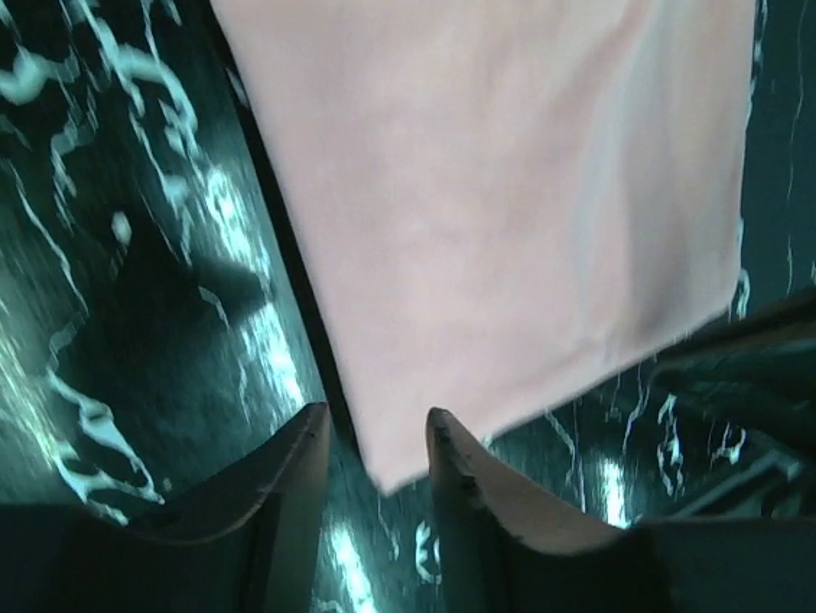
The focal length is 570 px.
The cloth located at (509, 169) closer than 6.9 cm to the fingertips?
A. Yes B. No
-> B
